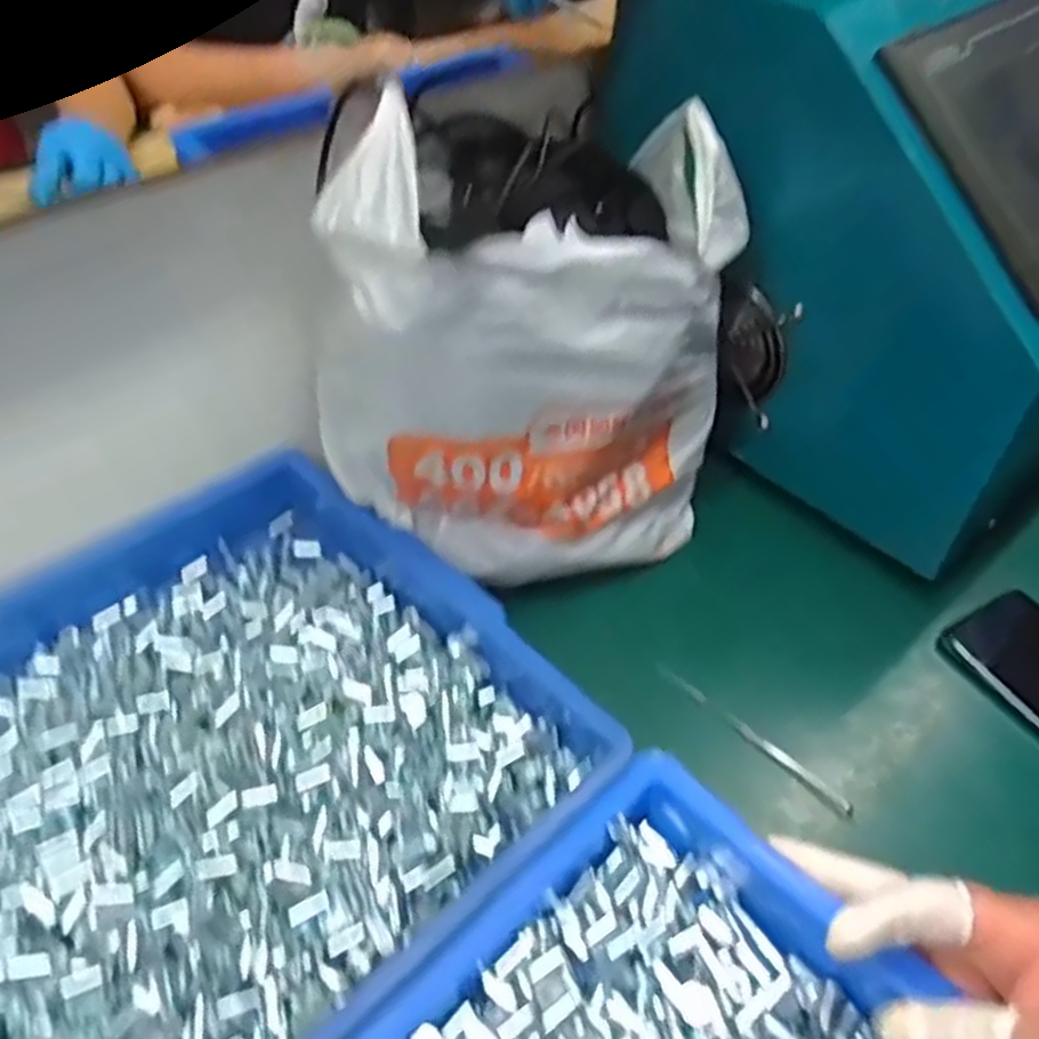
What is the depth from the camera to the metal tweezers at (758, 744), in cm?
46.2
